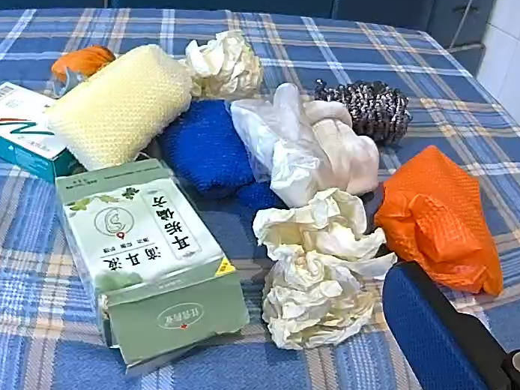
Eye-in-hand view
If an object sitting exactly at the photo's centre swapped places with the teal-and-white box located at column 6, row 122, which way would that object move, left or right?
[A] left [B] right
A
To set a sponge in the opposite half of the image from the teal-and-white box located at column 6, row 122, should the robot put it in the right or left half?
[A] left [B] right
B
